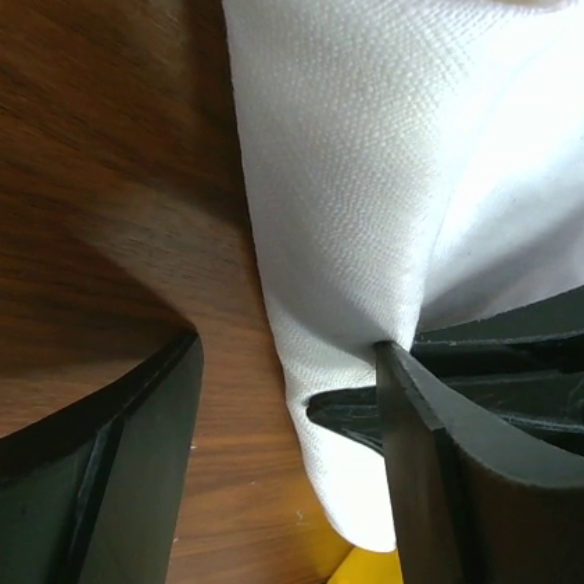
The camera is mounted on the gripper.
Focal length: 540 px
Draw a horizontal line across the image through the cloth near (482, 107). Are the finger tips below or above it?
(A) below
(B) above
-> (A)
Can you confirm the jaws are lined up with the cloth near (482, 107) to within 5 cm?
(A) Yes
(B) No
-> (B)
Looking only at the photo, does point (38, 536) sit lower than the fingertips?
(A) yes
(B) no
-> (A)
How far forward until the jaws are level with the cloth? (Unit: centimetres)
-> 0.6 cm
